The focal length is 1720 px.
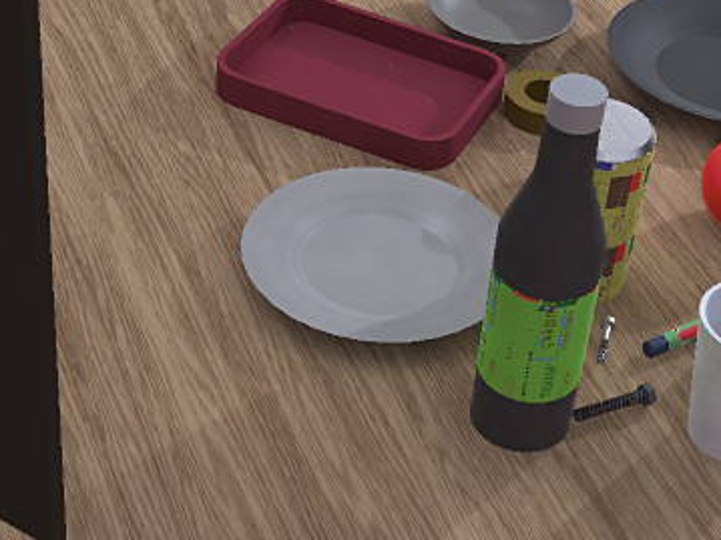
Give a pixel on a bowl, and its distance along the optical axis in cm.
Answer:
[501,7], 136.2 cm

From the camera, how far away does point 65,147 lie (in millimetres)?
1182

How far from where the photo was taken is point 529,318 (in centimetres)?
92.6

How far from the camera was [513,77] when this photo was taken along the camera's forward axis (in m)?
1.258

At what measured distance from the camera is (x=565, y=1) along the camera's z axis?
133.9cm

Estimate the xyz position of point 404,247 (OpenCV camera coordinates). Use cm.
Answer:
(2.9, -1.4, 111.9)

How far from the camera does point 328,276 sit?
3.584 feet

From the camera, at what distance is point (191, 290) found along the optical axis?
1079 millimetres

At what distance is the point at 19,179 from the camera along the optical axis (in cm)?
65.1

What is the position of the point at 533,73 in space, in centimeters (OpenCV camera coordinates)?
(12.7, -14.5, 126.4)

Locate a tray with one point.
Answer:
(362, 81)

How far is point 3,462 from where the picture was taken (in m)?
0.761
